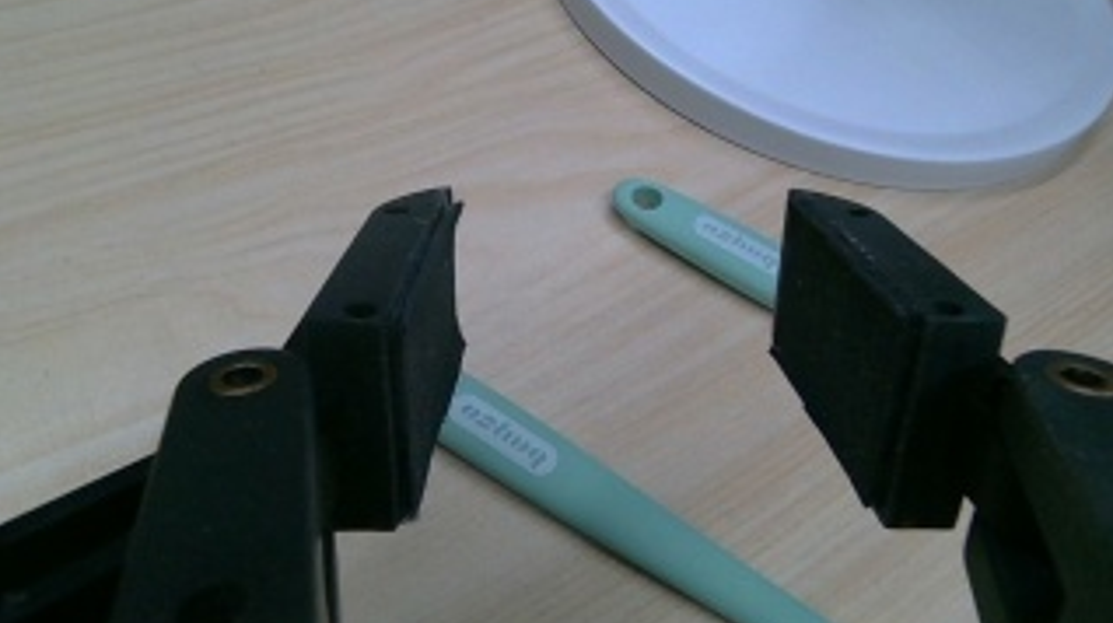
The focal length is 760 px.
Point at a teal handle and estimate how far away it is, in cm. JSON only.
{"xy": [502, 439], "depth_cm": 15.4}
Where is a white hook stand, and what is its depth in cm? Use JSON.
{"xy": [876, 33], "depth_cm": 24.6}
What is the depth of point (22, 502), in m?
0.140
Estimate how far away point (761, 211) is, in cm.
20.9
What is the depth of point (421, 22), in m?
0.232
